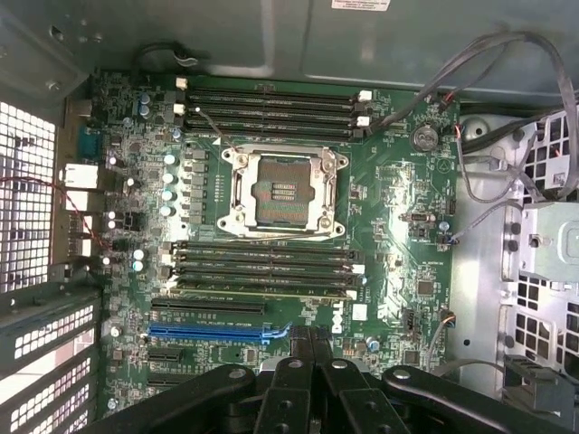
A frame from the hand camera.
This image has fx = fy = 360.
> Range to the point at (490,78)? (Unit: centimetres) Return JSON.
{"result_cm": 26.8}
> Range to the point at (451,379)? (Unit: centimetres) Return JSON.
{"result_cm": 30.6}
> Range to the point at (223,79)? (Unit: centimetres) Return JSON.
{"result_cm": 28.9}
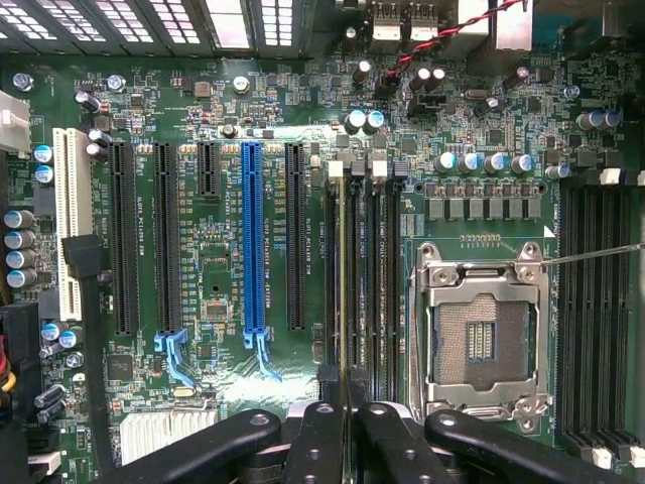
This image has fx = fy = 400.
> Range to the point at (132,55)? (Unit: centimetres) Return JSON.
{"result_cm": 18.7}
> Range to the point at (198,209)? (Unit: centimetres) Return JSON.
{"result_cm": 19.3}
> Range to the point at (279,198)? (Unit: centimetres) Return JSON.
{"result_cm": 19.6}
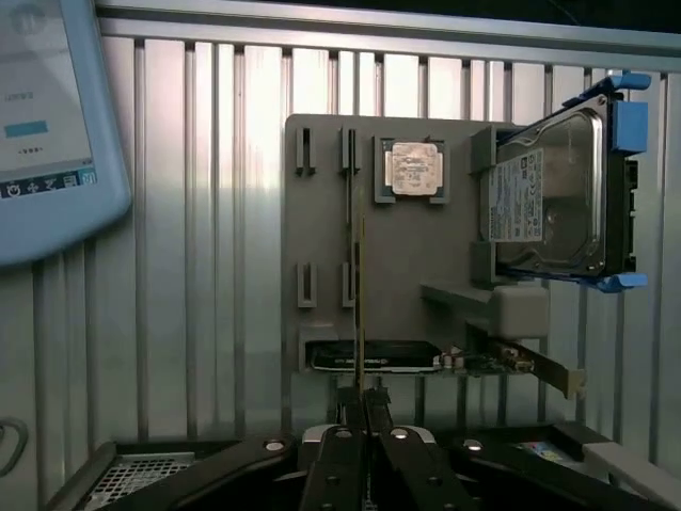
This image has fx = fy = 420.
> Range to the point at (305,97)? (Unit: centimetres) Return JSON.
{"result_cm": 35.9}
> Range to the point at (341,331)? (Unit: centimetres) Return JSON.
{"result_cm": 35.4}
> Range to the point at (144,36)? (Unit: centimetres) Return JSON.
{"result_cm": 34.2}
